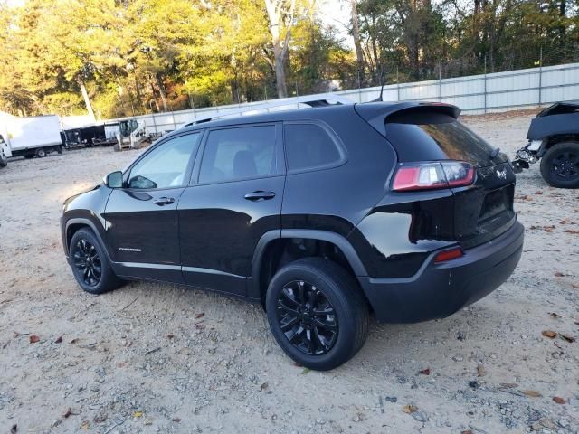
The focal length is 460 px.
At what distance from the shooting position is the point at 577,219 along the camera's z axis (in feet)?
19.7

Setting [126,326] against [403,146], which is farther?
[126,326]

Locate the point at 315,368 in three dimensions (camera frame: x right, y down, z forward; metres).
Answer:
(0.18, 1.06, 3.18)

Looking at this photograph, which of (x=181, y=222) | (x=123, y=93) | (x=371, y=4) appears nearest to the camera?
(x=181, y=222)

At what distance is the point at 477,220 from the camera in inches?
112

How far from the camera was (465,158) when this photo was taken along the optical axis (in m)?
2.93

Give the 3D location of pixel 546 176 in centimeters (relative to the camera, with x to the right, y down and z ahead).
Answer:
(441, -69, 781)

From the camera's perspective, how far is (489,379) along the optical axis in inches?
116

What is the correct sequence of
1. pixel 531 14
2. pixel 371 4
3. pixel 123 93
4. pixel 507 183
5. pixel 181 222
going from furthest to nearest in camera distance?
pixel 123 93, pixel 371 4, pixel 531 14, pixel 181 222, pixel 507 183

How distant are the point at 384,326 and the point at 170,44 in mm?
36165

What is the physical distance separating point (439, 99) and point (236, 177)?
25.0m

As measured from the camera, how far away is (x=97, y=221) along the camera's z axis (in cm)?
462

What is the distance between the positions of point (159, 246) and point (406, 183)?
7.70 ft

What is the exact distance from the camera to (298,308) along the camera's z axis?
3.17 m

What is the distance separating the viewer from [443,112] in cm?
332

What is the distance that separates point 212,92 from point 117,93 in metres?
13.3

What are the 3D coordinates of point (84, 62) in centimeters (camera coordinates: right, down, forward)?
(-1693, -1275, 3766)

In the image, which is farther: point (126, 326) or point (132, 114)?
point (132, 114)

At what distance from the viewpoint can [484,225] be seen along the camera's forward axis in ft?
9.62

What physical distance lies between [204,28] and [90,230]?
3272 centimetres

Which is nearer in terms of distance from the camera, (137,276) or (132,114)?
(137,276)

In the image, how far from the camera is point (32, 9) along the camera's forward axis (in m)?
42.4

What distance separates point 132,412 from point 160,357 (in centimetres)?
67
